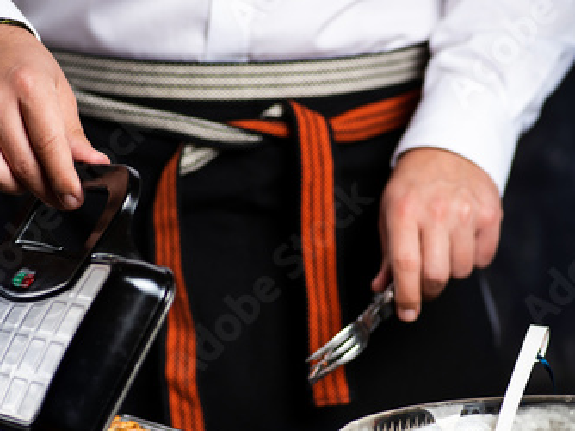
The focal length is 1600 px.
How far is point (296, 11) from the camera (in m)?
1.487
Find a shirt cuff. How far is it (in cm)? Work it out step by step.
Pixel: (465, 126)
Edges: (420, 104), (513, 150)
Span in the image = √((513 - 420)² + (150 - 104)²) = 104 px
Real span ≈ 9.8 cm
Depth = focal length × real span / span in the image = 1600 × 9.8 / 104 = 150.8 cm
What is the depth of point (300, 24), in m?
1.486
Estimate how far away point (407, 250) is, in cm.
138.8
